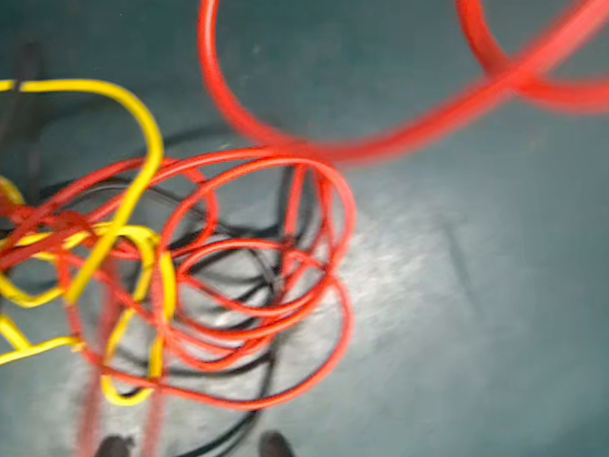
Could you estimate how far the spot at pixel (309, 108) is from the camera in cm?
22.8 cm.
Using depth, how far is the spot at pixel (128, 142) from the spot at pixel (309, 108) in cm?
7.4 cm.
Give me the depth of the spot at pixel (539, 180). Report lengths in cm.
27.1 cm.
From the viewpoint of this shot, is the spot at pixel (159, 256) under 50 cm away?
Yes.
How far apart, point to point, are the spot at pixel (159, 256) and the spot at pixel (60, 138) in cm?
5.6 cm.
